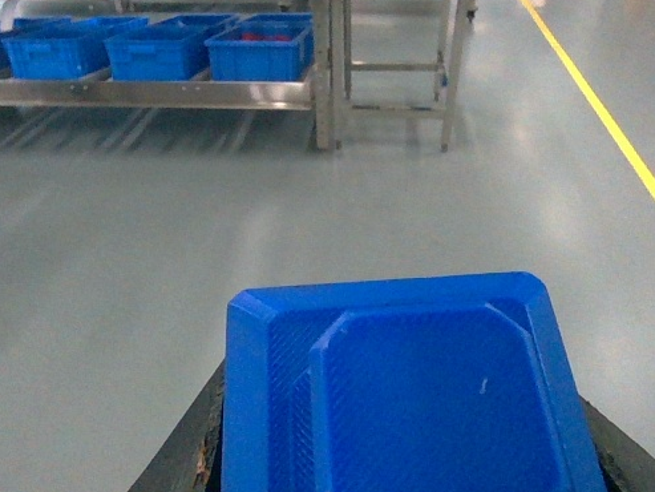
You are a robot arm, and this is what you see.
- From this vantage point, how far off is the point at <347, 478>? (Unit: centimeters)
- 6.1 cm
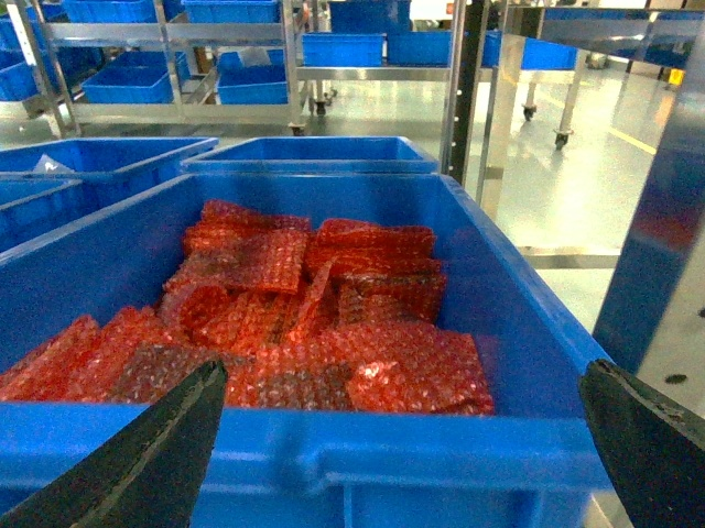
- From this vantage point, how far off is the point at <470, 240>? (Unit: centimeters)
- 37.3 cm
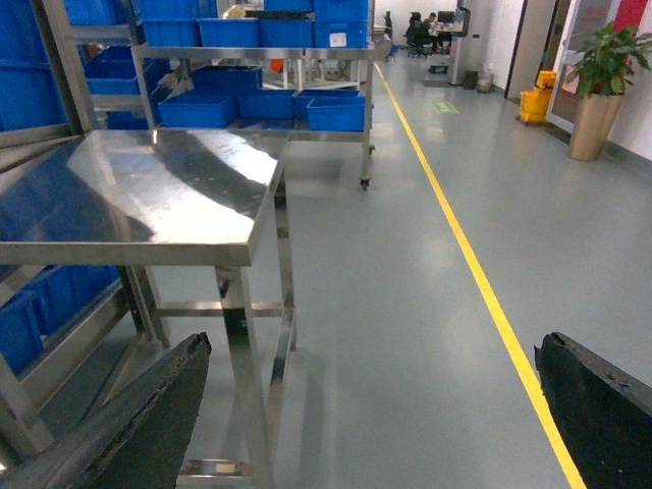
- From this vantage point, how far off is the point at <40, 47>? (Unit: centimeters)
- 101.7 cm
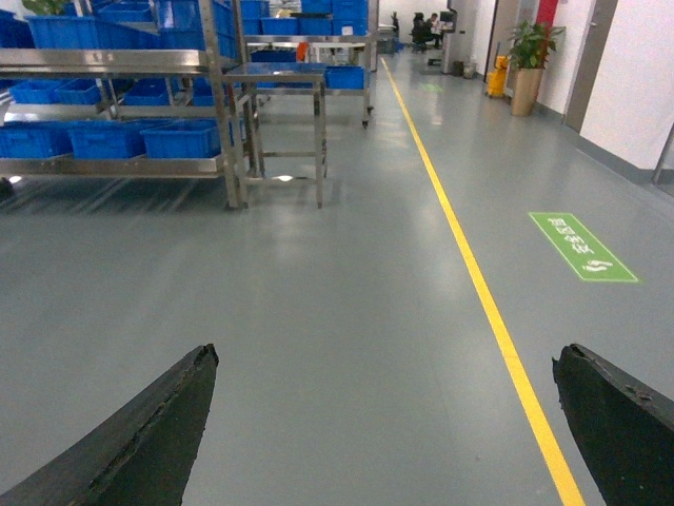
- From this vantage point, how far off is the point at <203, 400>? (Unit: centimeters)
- 9.2 cm
